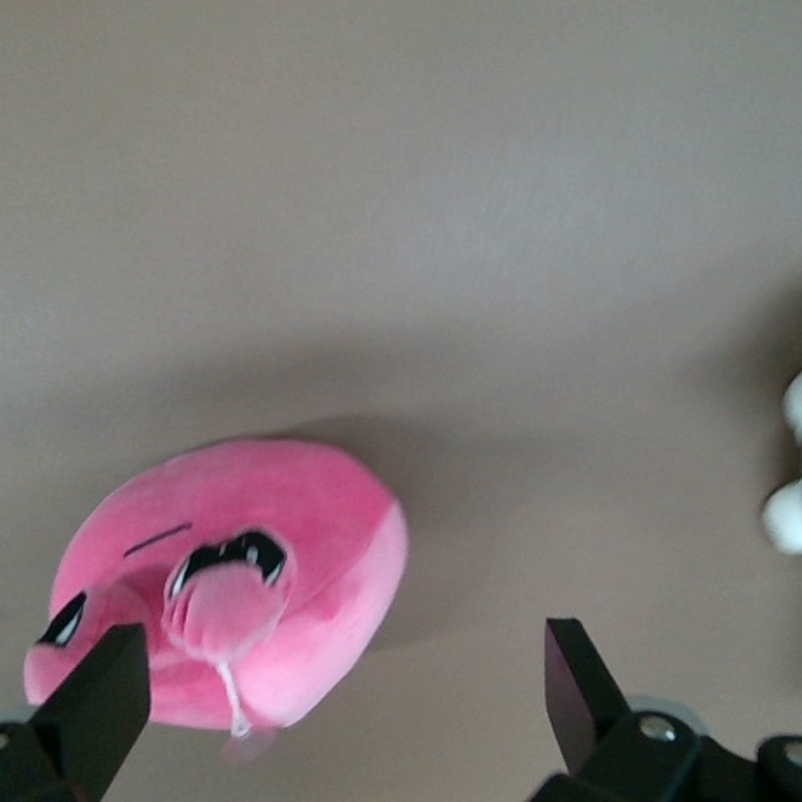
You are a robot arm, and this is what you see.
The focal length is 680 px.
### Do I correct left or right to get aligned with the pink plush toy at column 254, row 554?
left

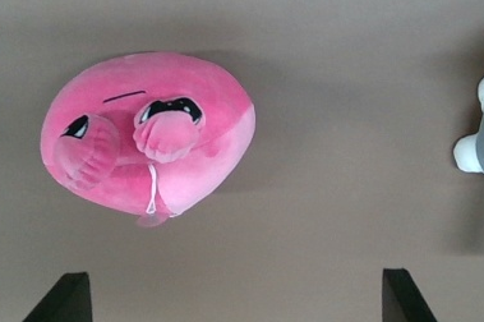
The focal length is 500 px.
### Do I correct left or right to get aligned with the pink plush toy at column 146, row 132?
left

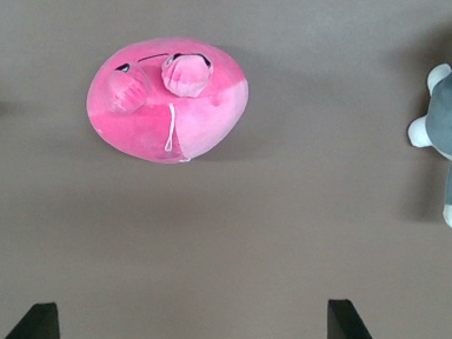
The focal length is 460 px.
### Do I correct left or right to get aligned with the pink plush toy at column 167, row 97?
left

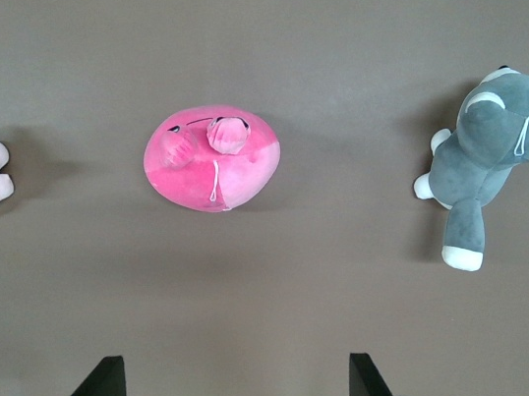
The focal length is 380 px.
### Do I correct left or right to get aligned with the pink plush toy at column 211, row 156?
left

